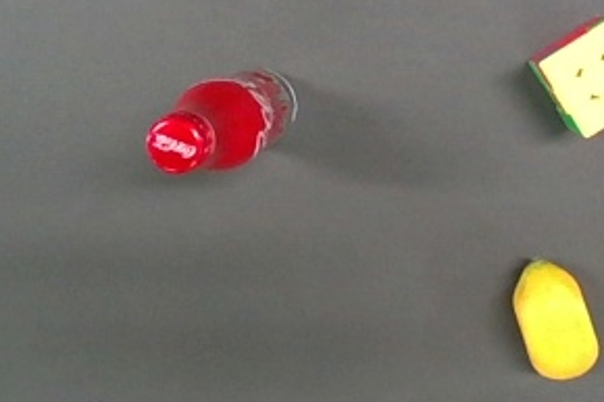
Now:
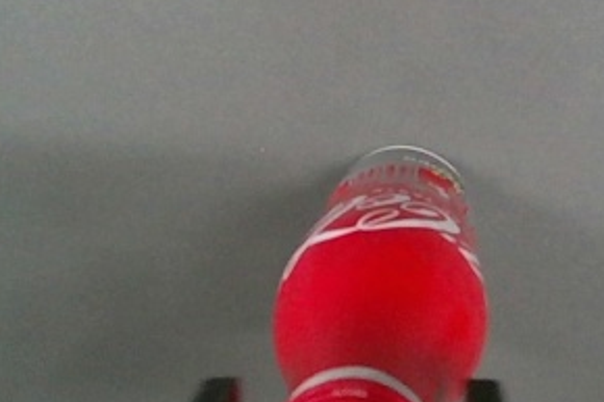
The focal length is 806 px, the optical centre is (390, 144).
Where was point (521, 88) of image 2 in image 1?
[312, 30]
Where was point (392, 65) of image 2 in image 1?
[243, 25]
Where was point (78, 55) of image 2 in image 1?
[77, 35]
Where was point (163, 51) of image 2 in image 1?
[122, 28]
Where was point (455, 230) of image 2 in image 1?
[249, 85]
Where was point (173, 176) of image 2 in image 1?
[133, 95]
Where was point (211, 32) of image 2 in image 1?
[146, 16]
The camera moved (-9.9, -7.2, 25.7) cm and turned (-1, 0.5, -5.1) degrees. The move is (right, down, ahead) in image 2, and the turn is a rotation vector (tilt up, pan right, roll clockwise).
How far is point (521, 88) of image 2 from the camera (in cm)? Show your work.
In image 1: (312, 30)
Lens distortion: small
Without the rotation = (312, 30) rotated by (1, -0.5, 5.1) degrees = (316, 9)
Parallax in x = 316 − 521 = -205 px
Pixels from centre = 316 − 390 = -74 px
Depth = (focal length × move right − pixels from centre × move ahead) / parallax = (806 × (-9.9) − (-74) × 25.7) / (-205) = (-7979.4 − (-1901.8)) / (-205) = -6077.6 / (-205) = 29.6 cm
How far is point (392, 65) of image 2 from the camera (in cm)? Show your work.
In image 1: (243, 25)
Lens distortion: small
Without the rotation = (243, 25) rotated by (1, -0.5, 5.1) degrees = (247, -3)
Parallax in x = 247 − 392 = -145 px
Pixels from centre = 247 − 390 = -143 px
Depth = (focal length × move right − pixels from centre × move ahead) / parallax = (806 × (-9.9) − (-143) × 25.7) / (-145) = (-7979.4 − (-3675.1)) / (-145) = -4304.3 / (-145) = 29.7 cm
